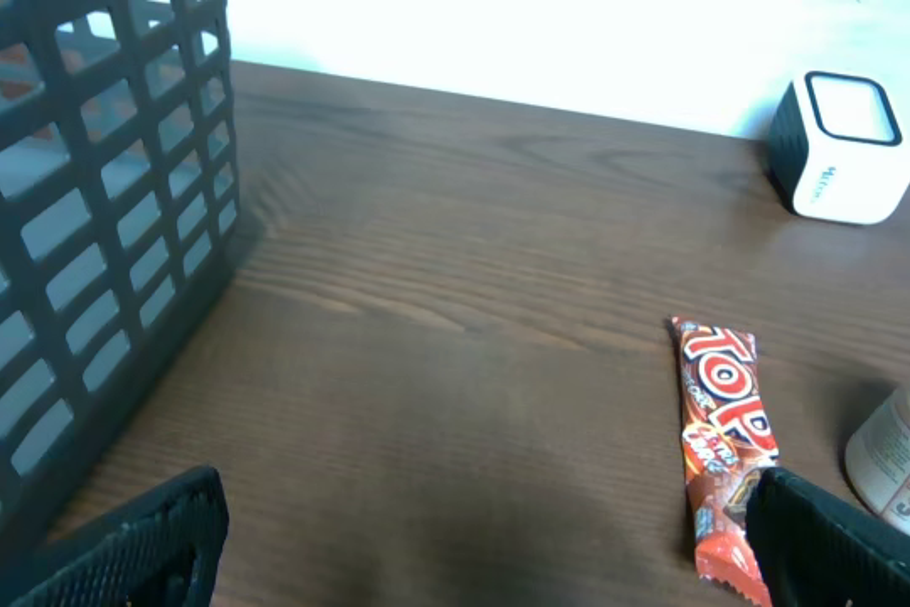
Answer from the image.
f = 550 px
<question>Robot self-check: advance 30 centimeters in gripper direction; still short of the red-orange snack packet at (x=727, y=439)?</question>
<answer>Nope.</answer>
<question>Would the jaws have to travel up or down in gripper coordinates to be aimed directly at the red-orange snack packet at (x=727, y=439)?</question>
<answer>Down.</answer>
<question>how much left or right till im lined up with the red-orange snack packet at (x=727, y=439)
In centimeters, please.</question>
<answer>Right by 12.1 centimeters.</answer>
